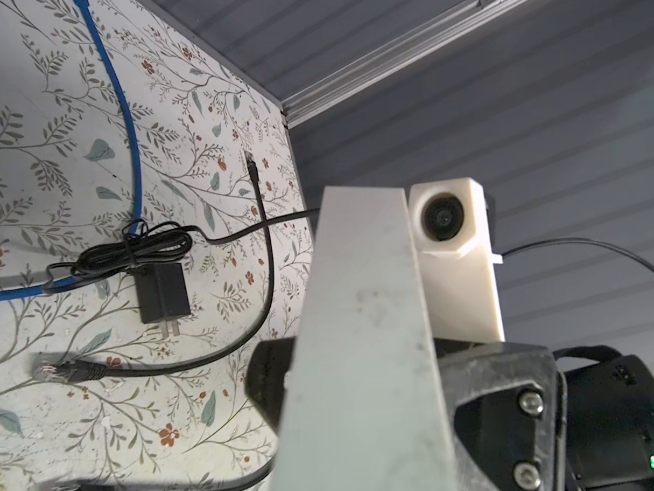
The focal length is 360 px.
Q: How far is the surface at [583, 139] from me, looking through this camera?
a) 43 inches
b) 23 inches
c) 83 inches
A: b
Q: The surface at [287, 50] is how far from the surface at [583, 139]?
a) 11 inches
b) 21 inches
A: b
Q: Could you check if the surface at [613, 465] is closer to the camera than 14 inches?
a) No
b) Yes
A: b
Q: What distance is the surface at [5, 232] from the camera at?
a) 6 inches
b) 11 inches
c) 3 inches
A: b
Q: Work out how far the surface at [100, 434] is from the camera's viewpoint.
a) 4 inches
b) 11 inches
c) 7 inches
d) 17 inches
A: b
